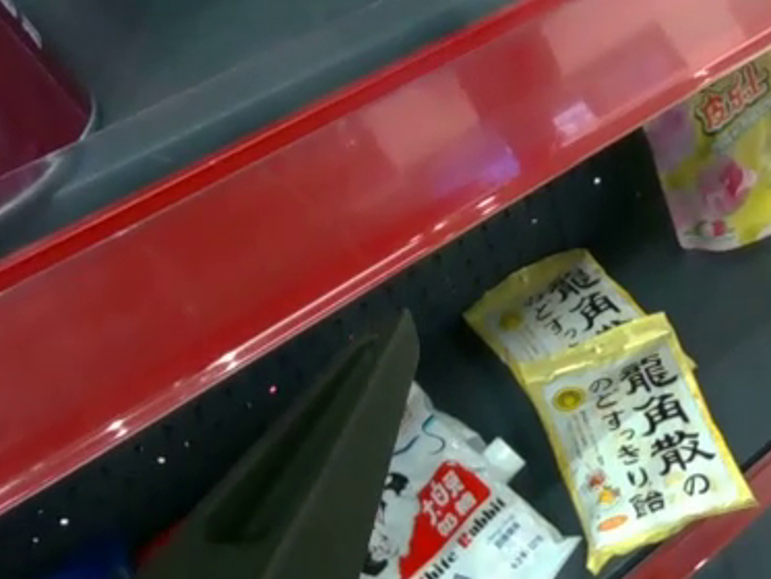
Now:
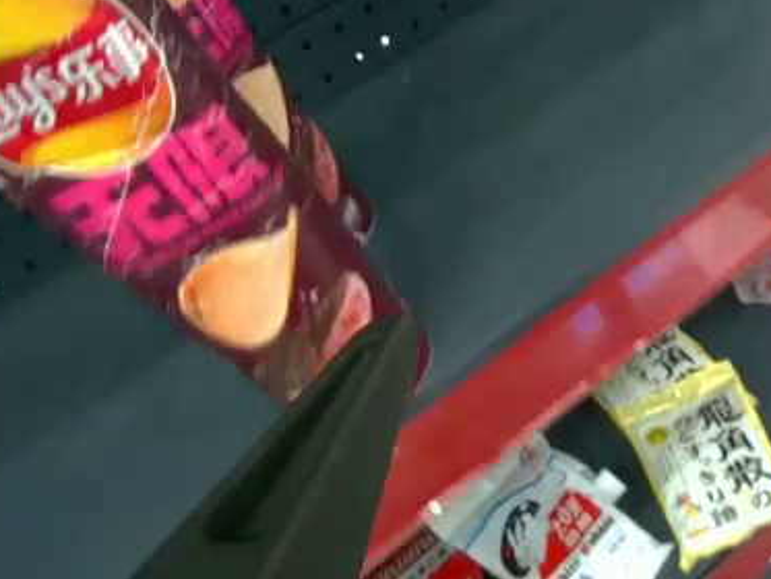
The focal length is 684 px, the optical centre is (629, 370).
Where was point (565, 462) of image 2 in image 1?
[447, 426]
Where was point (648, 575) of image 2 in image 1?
[544, 576]
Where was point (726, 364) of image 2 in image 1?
[660, 318]
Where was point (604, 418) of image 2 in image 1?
[502, 374]
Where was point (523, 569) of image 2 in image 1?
[379, 563]
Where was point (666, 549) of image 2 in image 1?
[571, 542]
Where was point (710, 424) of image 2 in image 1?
[636, 389]
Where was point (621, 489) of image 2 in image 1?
[517, 464]
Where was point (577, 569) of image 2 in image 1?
[451, 566]
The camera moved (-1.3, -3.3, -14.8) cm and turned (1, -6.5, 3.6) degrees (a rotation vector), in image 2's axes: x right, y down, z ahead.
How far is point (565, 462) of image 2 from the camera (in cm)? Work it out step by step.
Match in image 1: (447, 426)
Lens distortion: small
Corrected for the turn = (447, 426) rotated by (-1, 6.5, -3.6) degrees = (532, 445)
Shift in x = 532 - 565 = -33 px
Pixels from centre = 532 - 629 = -97 px
Depth = (focal length × move right - pixels from centre × move ahead) / shift = (684 × (-1.3) - (-97) × (-14.8)) / (-33) = (-889.2 - 1435.6) / (-33) = -2324.8 / (-33) = 70.4 cm
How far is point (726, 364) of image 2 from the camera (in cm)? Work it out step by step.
Match in image 1: (660, 318)
Lens distortion: small
Corrected for the turn = (660, 318) rotated by (-1, 6.5, -3.6) degrees = (735, 325)
Shift in y = 325 - 364 = -39 px
Pixels from centre = 325 - 370 = -45 px
Depth = (focal length × move down - pixels from centre × move ahead) / shift = (684 × (-3.3) - (-45) × (-14.8)) / (-39) = (-2257.2 - 666) / (-39) = -2923.2 / (-39) = 75.0 cm
